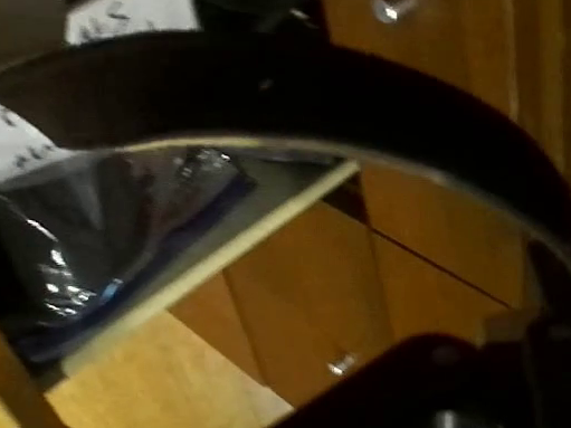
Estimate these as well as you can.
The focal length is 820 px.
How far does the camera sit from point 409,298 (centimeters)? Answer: 52.4
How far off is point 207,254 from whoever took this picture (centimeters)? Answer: 48.0
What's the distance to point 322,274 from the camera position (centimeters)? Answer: 60.5
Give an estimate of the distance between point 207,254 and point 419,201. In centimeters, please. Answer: 12.4
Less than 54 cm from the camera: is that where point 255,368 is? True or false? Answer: false
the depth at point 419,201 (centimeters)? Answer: 45.3
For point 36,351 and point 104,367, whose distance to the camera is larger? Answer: point 104,367
